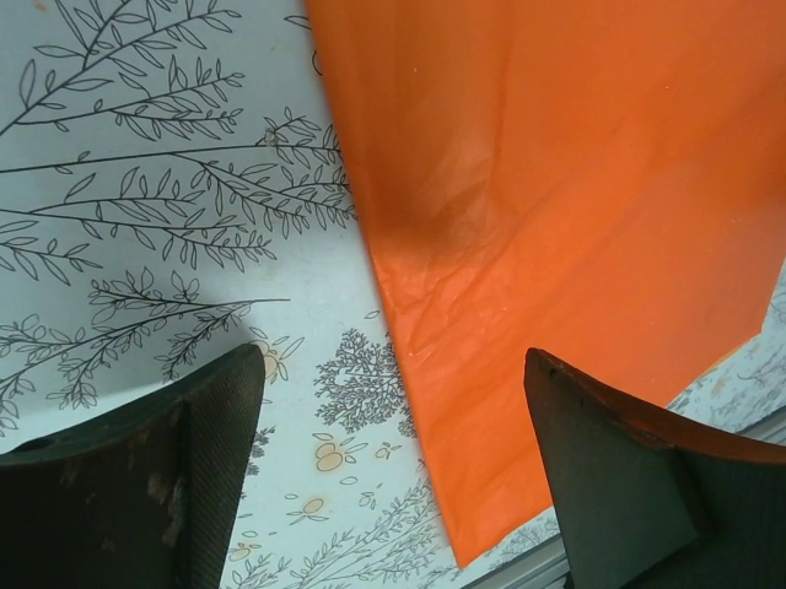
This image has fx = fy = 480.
Question: What is the remaining forward travel for the fingers to reach the orange paper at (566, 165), in inches? No need to be exact. Tell me briefly.
Answer: 3 in in the pointing direction.

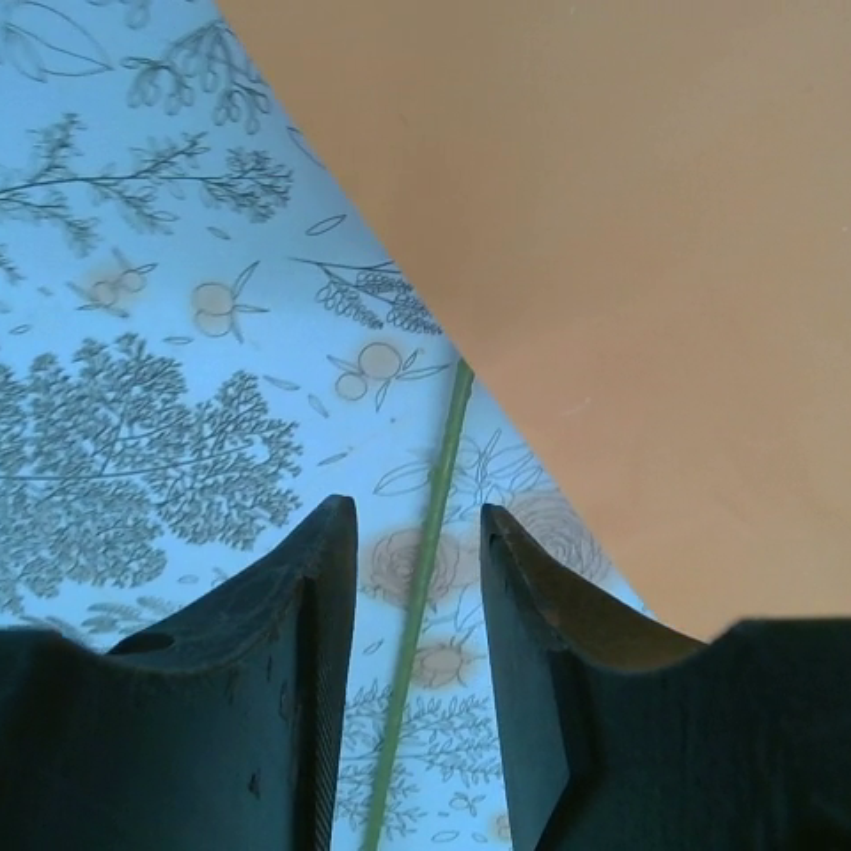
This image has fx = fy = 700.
Question: What is the remaining forward travel for the fingers to reach the paper at (687, 222), in inches? No need to be exact. Tell me briefly.
Answer: 3 in in the pointing direction.

